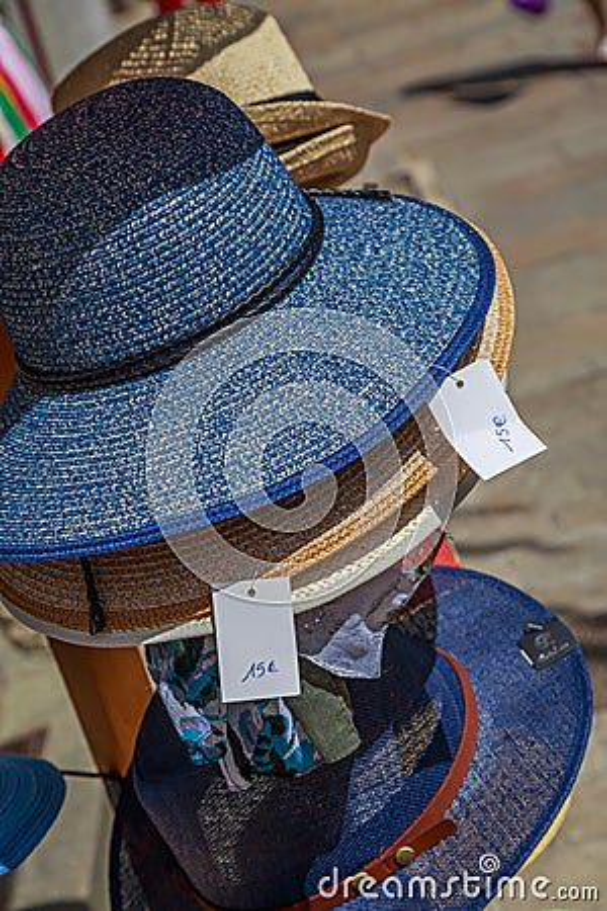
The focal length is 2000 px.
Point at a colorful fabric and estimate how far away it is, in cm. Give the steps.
Pixel: (225, 721)
Endpoints: (148, 652), (302, 774)
Span in pixels = √((302 − 148)² + (774 − 652)²) = 196 px
Physical span ≈ 12.9 cm
Depth = focal length × physical span / span in pixels = 2000 × 12.9 / 196 = 131.6 cm
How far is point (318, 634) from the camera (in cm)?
128.7
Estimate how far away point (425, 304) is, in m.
1.253
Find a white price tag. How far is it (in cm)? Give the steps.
Pixel: (255, 640)
Endpoints: (253, 582), (259, 697)
Span in pixels = √((259 − 253)² + (697 − 582)²) = 115 px
Physical span ≈ 7.0 cm
Depth = focal length × physical span / span in pixels = 2000 × 7.0 / 115 = 121.7 cm
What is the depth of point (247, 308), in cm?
124.3
